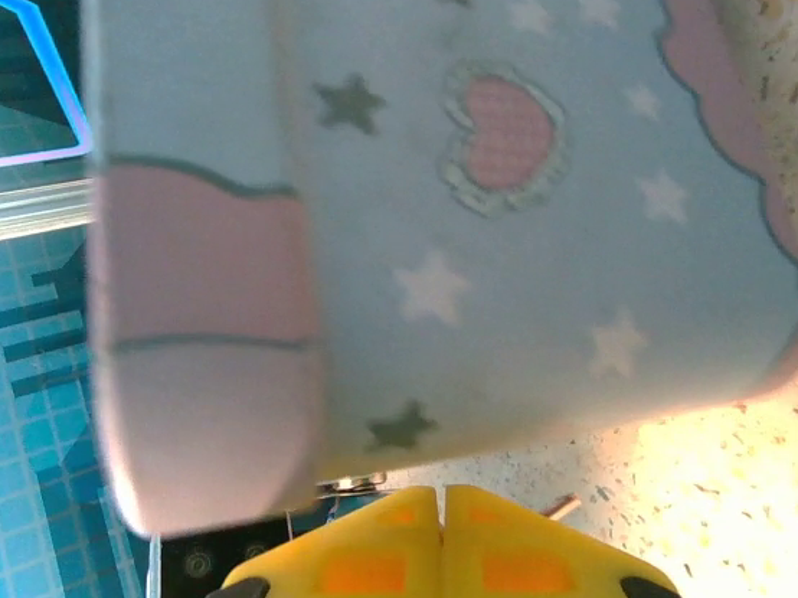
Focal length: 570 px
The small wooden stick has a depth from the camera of 0.177 m.
